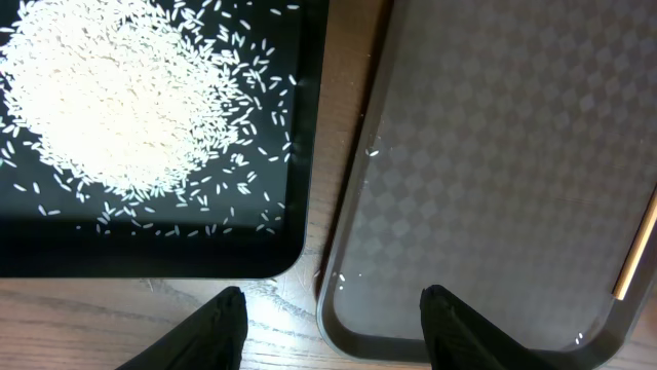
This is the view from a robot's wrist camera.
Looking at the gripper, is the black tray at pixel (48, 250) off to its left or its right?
Left.
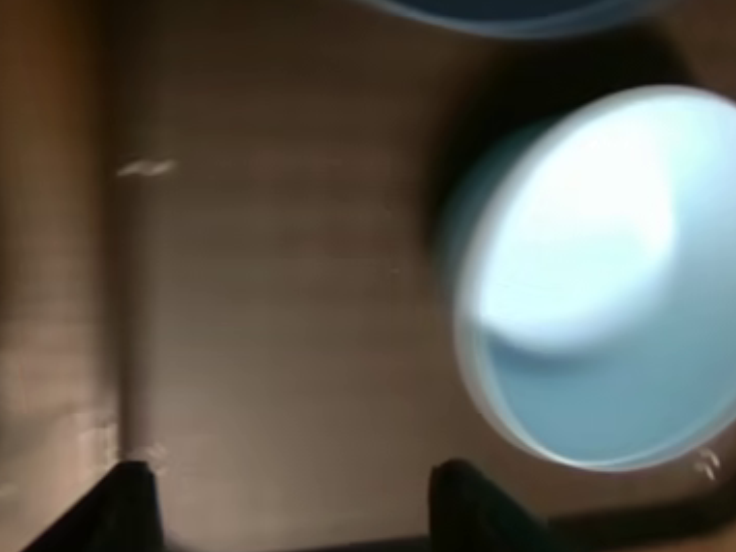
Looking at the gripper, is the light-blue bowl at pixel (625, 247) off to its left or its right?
Right.
